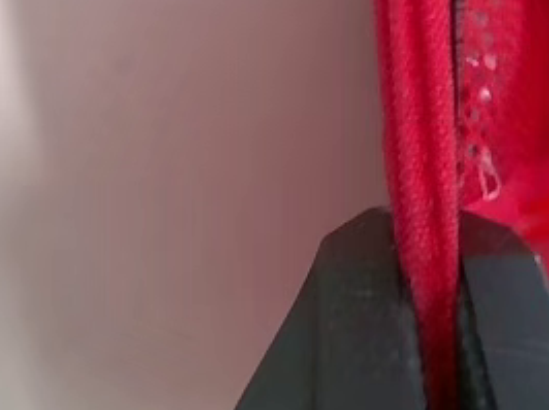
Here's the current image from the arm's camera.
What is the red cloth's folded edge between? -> the dark gripper fingers
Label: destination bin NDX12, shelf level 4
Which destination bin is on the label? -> The destination bin is NDX12.
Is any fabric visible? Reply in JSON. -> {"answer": "yes"}
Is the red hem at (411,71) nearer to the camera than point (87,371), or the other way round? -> the red hem at (411,71)
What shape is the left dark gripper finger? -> It is an angular wedge with a sloping left side.
